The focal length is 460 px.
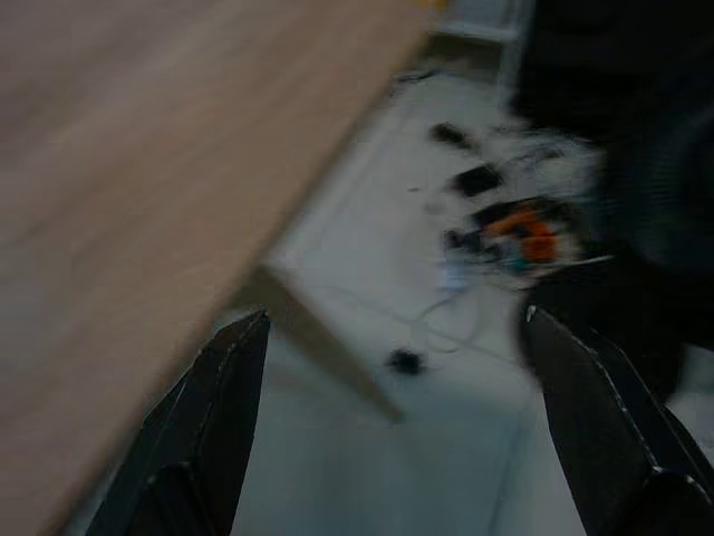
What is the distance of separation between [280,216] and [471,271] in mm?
854

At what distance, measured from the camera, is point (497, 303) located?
978 millimetres

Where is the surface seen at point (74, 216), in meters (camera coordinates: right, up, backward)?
(-0.146, 0.026, -0.231)

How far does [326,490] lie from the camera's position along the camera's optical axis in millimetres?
812

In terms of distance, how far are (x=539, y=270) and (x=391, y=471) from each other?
52.7cm

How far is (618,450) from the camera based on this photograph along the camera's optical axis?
0.238 feet

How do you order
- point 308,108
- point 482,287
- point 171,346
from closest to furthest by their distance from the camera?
1. point 171,346
2. point 308,108
3. point 482,287

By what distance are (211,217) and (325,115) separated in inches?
3.55

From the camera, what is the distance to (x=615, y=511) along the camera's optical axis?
0.071m

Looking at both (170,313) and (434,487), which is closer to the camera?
(170,313)

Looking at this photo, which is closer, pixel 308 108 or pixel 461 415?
pixel 308 108

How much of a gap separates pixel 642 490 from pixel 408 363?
33.82 inches

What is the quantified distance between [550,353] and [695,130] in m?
0.567

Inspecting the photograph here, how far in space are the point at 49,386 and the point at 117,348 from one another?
27mm

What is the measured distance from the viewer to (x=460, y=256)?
104.8 cm

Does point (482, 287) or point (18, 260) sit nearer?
point (18, 260)

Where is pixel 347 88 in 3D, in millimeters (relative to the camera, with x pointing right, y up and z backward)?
(-9, 107, -273)

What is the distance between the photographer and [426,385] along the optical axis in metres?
0.889

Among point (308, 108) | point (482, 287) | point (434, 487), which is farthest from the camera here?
point (482, 287)

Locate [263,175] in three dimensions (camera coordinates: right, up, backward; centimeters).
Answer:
(-5.1, 4.8, -23.7)

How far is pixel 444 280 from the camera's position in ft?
3.333

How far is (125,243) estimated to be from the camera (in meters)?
0.216

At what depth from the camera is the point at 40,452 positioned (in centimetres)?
16.1
